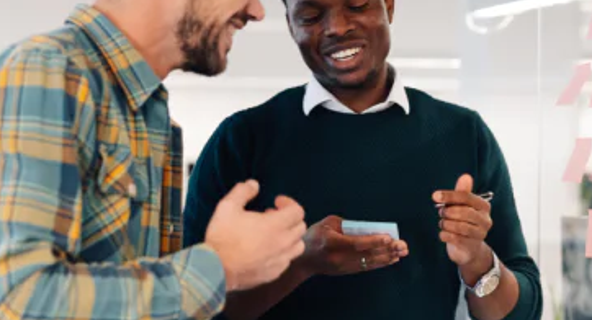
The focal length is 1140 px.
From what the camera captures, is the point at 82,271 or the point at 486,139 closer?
the point at 82,271

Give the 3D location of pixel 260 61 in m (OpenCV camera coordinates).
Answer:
(-0.18, -0.52, 6.03)

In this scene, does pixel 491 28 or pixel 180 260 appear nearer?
pixel 180 260

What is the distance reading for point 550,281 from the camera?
321cm

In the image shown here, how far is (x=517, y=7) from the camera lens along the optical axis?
351 centimetres

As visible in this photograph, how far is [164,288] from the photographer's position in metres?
1.14

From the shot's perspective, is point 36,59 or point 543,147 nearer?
point 36,59

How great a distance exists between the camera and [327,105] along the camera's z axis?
5.96ft

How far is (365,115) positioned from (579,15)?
1317 millimetres

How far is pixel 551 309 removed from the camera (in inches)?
126

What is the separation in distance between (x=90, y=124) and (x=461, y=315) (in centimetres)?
288

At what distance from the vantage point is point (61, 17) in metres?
6.32

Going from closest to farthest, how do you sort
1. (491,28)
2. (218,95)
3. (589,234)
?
(589,234)
(491,28)
(218,95)

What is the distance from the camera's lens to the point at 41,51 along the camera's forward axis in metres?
1.16

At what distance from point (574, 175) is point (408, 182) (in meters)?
1.33

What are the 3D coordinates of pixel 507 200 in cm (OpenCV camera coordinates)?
(34, 6, 182)

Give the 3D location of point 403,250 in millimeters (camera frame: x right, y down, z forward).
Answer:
(148, 126, 1579)

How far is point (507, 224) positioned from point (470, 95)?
2.35 m

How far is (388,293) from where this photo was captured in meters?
1.72

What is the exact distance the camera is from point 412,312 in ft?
5.62

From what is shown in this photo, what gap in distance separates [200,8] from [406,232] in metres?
0.61

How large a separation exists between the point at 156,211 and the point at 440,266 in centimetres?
62

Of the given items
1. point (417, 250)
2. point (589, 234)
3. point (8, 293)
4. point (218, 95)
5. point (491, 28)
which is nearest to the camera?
point (8, 293)
